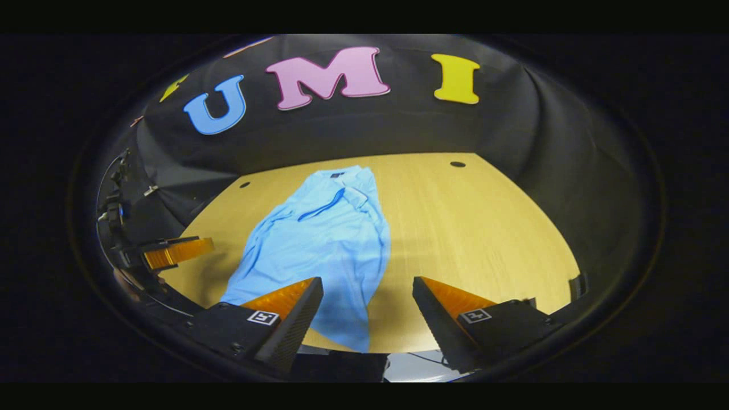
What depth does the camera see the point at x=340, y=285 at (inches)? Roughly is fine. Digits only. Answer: 10
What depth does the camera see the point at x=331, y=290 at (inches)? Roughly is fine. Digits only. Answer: 10
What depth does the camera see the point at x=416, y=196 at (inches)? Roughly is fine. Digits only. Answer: 17
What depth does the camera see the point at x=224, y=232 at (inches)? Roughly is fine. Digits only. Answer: 16
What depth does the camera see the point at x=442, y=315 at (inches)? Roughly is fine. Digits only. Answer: 3
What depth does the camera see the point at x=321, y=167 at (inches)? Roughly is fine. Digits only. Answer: 26
